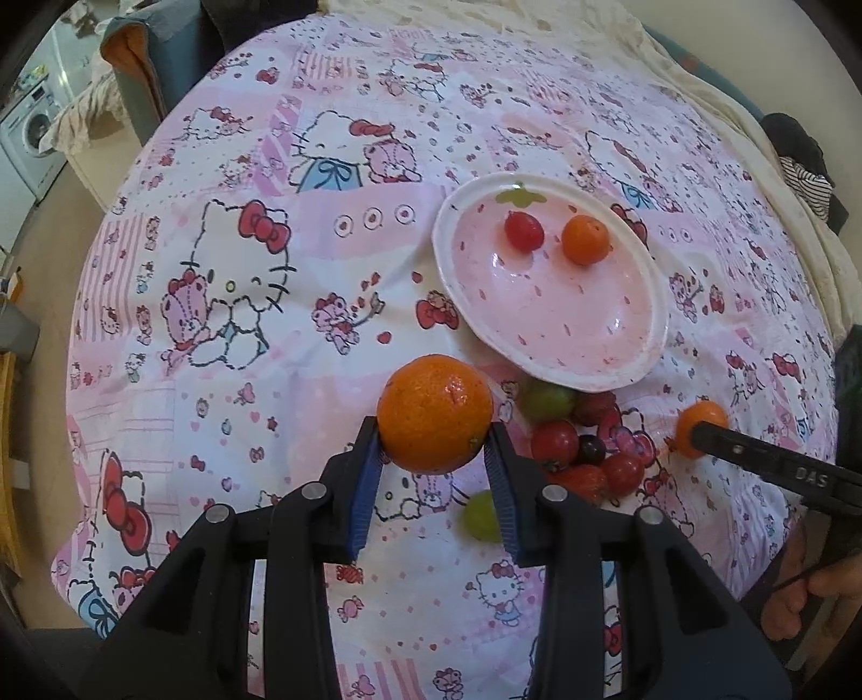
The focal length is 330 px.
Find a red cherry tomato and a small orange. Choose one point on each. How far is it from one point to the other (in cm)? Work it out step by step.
Red cherry tomato: at (523, 230), depth ≈ 23.9 cm
Small orange: at (585, 240), depth ≈ 23.4 cm
Offset in the image plane ≈ 5.1 cm
Depth offset = 23.9 - 23.4 = 0.5 cm
Distance = sqrt(offset in the image plane^2 + depth offset^2) = sqrt(5.1^2 + 0.5^2) = 5.1 cm
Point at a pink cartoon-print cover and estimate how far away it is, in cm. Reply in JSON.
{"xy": [243, 270], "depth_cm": 19.1}
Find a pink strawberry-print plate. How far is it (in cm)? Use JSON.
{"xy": [636, 372], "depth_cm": 19.7}
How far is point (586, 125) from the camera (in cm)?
34.2
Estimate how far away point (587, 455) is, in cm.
18.5
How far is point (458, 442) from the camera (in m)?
0.102
